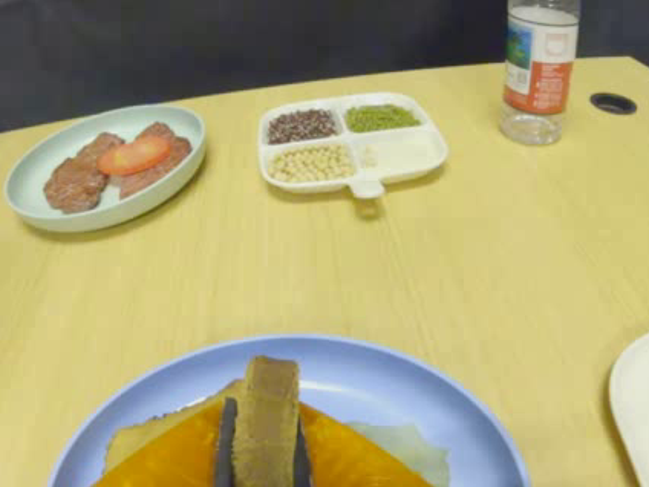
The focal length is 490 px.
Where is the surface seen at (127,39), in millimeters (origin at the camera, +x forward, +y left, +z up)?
(600, 276, 327)

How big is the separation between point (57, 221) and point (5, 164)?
234 millimetres

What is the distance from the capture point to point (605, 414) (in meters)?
0.209

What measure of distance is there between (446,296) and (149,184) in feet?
0.858

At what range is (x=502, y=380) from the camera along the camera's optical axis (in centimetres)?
23.8

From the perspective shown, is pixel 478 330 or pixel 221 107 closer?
pixel 478 330

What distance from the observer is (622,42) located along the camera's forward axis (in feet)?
2.298

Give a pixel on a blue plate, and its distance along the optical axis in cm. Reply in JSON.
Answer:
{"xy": [398, 388], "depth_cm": 22.0}

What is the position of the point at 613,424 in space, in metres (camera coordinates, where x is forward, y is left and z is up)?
(0.202, -0.148, -0.110)

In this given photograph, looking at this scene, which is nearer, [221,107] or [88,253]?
[88,253]

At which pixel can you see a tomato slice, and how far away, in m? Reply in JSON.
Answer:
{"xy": [106, 166], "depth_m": 0.414}

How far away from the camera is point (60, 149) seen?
18.28 inches

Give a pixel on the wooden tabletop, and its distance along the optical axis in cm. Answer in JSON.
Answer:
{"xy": [513, 258], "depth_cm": 31.3}

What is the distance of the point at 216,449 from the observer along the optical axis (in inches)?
4.45

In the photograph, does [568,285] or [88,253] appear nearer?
[568,285]

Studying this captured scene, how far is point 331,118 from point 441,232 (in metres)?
0.204

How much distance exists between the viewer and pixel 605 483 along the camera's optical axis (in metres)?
0.176

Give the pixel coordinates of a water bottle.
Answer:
(541, 31)

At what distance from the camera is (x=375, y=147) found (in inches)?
16.65

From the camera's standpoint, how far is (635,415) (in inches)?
7.68

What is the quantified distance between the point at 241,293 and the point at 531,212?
0.733ft
